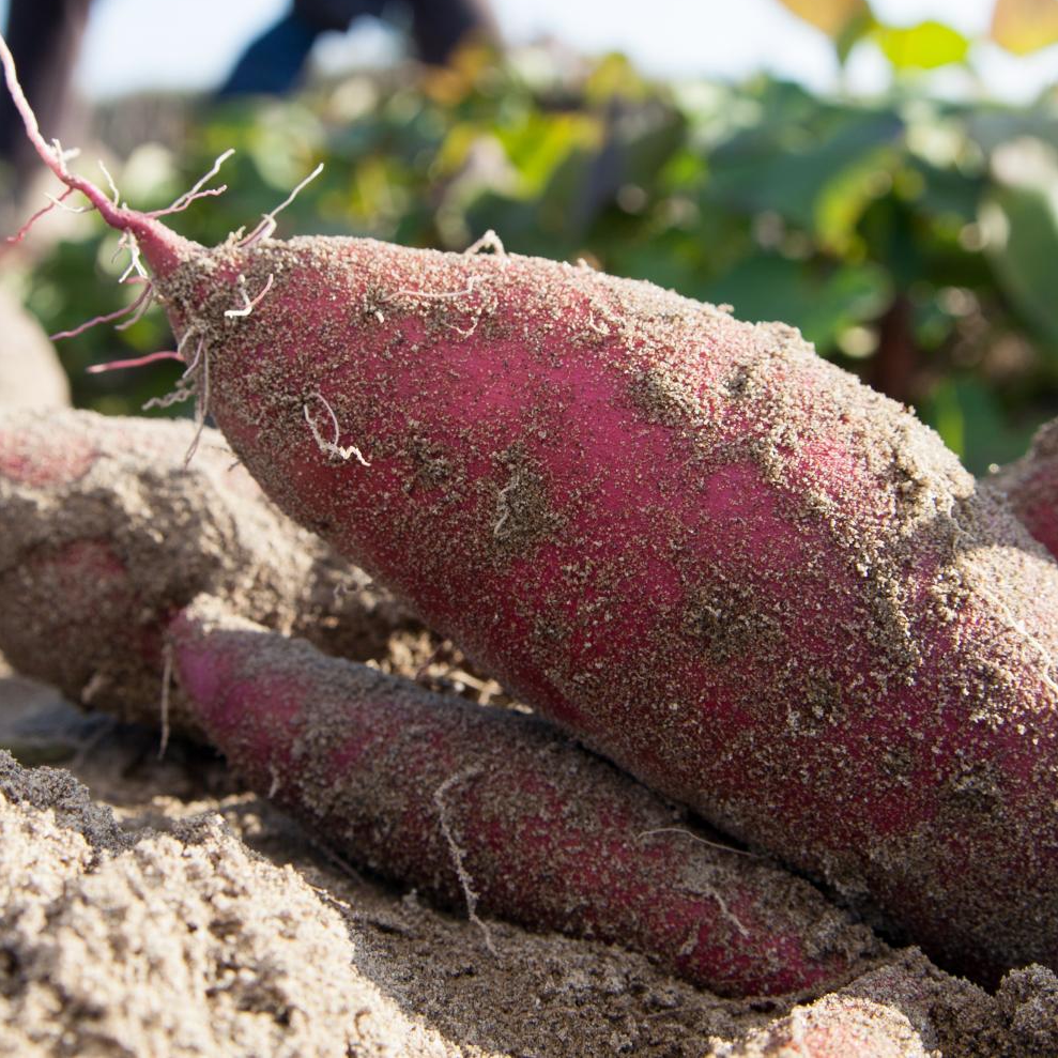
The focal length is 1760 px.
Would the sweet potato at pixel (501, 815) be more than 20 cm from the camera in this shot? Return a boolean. True
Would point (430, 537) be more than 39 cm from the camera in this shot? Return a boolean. False
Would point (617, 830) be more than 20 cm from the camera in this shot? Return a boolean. True
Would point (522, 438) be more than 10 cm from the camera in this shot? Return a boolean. True
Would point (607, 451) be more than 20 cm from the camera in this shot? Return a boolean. True
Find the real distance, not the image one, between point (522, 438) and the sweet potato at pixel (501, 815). 6.2 cm.
